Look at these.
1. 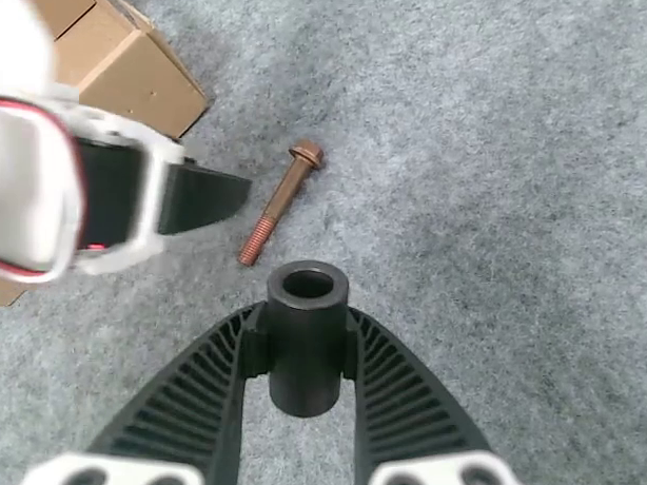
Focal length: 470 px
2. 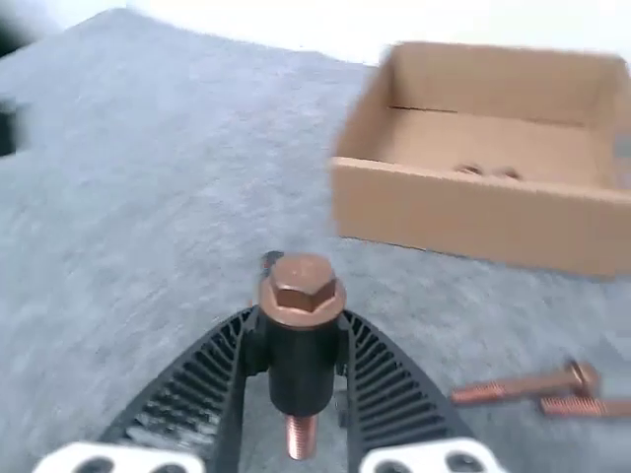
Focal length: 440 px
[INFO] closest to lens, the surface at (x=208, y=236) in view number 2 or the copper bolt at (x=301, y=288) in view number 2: copper bolt at (x=301, y=288) in view number 2
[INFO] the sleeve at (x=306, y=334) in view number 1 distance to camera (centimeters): 11.4
